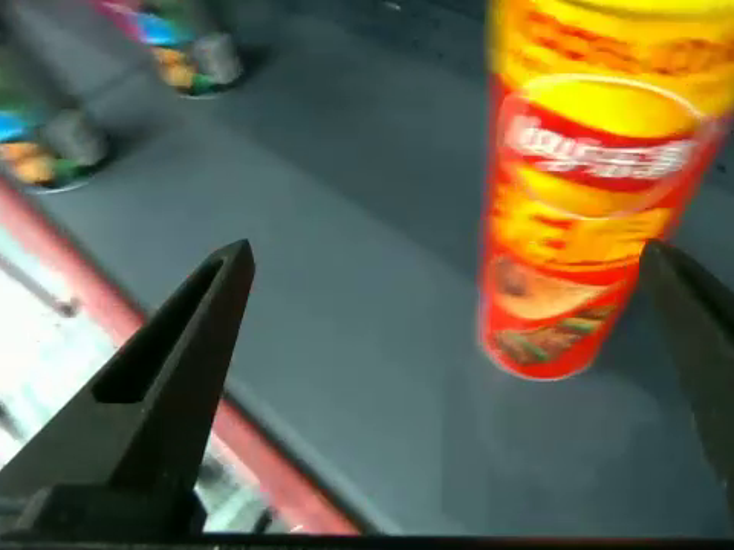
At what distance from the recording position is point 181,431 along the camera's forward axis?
3.45 inches

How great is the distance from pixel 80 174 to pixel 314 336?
22.9 cm

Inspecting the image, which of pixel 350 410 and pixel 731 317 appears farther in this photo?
pixel 350 410

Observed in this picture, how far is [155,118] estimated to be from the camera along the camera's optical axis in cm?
42.7

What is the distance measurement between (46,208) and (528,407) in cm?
35.6

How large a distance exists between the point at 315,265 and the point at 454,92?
190 millimetres

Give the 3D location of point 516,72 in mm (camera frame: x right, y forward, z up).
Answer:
(37, 124, 50)

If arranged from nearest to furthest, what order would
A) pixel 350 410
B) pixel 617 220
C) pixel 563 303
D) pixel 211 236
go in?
1. pixel 617 220
2. pixel 563 303
3. pixel 350 410
4. pixel 211 236

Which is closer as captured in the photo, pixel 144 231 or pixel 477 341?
pixel 477 341

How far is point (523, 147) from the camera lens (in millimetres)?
138

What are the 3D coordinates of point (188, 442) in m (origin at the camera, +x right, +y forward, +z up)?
(-0.031, 0.091, -0.029)

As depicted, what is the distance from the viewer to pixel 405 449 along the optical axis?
9.97 inches

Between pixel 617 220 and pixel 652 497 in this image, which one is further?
pixel 652 497

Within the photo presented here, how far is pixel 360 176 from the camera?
1.196 feet

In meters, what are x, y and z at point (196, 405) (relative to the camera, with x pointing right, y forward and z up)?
(-0.030, 0.094, -0.024)

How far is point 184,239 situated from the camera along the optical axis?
1.152ft

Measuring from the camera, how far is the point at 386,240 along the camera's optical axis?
330mm

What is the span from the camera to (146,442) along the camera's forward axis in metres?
0.076

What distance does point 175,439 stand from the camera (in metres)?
0.086

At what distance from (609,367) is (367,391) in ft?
0.425

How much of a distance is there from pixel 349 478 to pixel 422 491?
36 mm

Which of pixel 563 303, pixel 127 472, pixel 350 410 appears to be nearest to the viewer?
pixel 127 472

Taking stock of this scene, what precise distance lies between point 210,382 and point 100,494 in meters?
0.035
